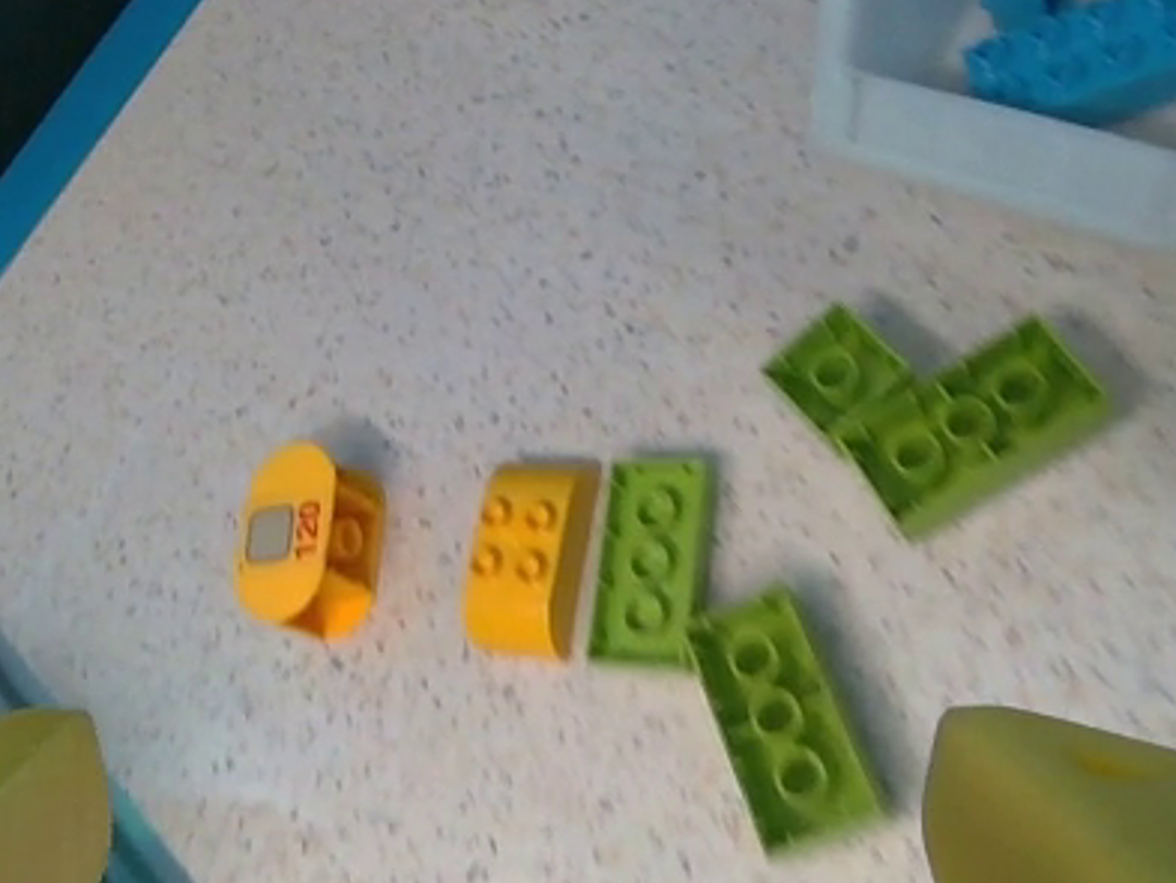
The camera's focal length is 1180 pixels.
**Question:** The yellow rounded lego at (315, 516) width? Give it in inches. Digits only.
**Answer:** 1.9

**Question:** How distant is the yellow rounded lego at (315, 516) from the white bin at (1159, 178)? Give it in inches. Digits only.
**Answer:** 10.6

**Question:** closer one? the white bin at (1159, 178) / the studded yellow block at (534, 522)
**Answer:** white bin

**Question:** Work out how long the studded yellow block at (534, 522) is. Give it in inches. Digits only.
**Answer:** 2.4

